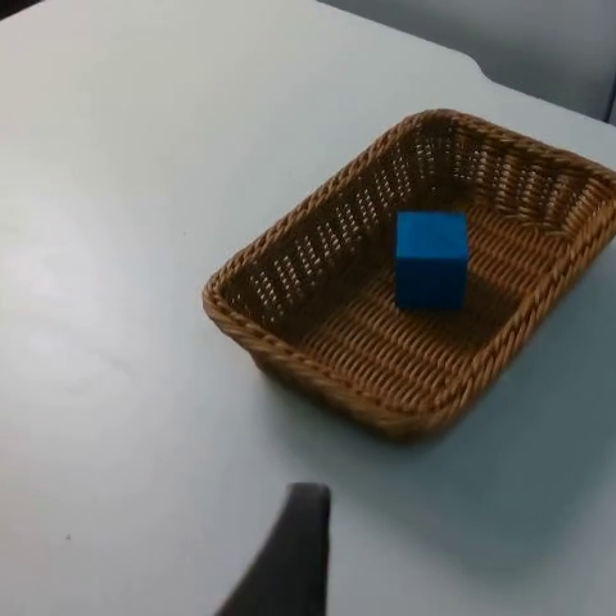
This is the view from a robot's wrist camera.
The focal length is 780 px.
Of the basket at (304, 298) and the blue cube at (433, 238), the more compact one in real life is the blue cube.
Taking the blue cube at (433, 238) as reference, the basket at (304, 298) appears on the left side in the photo.
